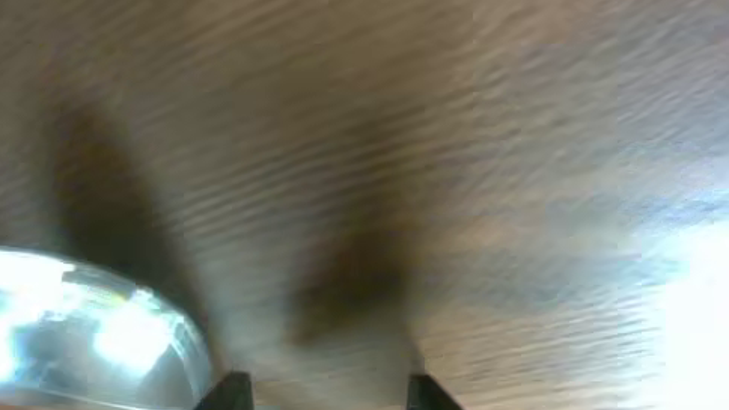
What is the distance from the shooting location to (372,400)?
102 mm

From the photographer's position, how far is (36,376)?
10.4 centimetres

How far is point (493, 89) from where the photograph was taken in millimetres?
79

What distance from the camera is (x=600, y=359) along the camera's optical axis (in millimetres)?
90

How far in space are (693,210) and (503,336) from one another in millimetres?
37

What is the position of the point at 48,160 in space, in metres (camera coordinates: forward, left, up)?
(0.099, 0.067, 0.010)

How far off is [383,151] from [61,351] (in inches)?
3.31

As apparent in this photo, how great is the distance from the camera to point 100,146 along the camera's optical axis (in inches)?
3.75

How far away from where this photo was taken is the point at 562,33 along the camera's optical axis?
0.075m

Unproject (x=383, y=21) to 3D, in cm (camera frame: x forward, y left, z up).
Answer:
(7.9, -0.3, 2.9)

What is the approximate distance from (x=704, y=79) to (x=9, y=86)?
12.3cm

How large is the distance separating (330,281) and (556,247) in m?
0.041

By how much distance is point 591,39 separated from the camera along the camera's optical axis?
75 mm

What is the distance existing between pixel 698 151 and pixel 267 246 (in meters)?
0.073

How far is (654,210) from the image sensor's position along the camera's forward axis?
8.1 centimetres

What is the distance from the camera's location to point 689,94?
7.5 centimetres

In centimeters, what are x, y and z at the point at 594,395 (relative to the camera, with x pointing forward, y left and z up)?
(9.2, -4.2, -3.5)
